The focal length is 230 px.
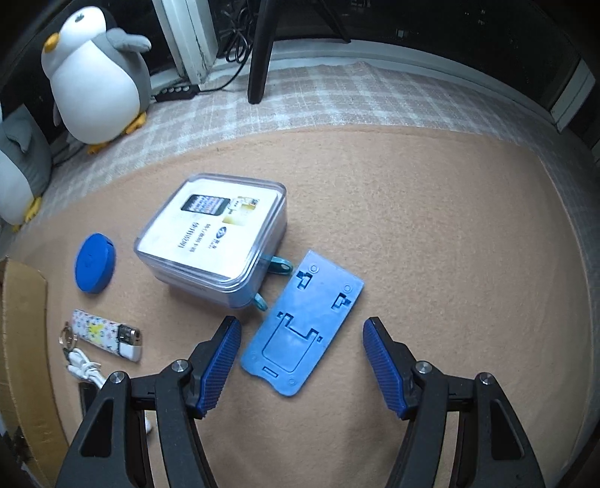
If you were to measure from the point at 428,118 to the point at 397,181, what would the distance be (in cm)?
12.0

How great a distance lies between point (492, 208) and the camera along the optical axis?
5.87 inches

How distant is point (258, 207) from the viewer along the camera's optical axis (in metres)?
0.11

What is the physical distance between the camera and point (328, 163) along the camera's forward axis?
0.526ft

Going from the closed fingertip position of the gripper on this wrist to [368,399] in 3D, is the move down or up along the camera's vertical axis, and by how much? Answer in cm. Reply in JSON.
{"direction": "down", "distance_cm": 4.3}

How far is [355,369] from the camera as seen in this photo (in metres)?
0.12

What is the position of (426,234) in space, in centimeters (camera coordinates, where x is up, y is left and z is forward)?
(1.8, -8.6, 14.2)

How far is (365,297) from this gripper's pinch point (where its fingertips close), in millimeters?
39

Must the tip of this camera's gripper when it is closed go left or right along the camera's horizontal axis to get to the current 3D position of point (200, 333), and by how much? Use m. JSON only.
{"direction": "left", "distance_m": 0.062}

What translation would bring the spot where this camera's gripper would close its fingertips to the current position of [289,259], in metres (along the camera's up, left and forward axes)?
(0.037, 0.008, 0.009)

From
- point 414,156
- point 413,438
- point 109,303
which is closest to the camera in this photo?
point 413,438

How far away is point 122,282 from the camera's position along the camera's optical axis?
13.5 centimetres

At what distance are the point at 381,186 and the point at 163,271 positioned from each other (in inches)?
5.83

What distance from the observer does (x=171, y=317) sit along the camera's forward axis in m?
0.13

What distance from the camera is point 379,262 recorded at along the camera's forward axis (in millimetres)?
136

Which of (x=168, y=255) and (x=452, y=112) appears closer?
(x=168, y=255)

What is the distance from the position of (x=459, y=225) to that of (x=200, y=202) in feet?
0.58

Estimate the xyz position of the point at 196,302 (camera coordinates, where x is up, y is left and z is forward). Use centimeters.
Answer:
(-2.6, 6.4, 13.1)

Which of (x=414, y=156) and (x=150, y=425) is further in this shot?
(x=414, y=156)

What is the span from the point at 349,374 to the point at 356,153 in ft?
0.51

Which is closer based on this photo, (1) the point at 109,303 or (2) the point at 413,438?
(2) the point at 413,438

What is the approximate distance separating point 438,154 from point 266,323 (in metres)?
0.20

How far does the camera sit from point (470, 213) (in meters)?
0.15

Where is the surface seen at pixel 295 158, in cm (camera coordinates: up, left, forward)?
(7.7, 0.4, 16.3)

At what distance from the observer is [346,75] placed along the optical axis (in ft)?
0.69

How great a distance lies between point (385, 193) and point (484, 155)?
5.96 inches

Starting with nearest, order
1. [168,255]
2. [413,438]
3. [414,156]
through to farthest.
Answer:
[413,438], [168,255], [414,156]
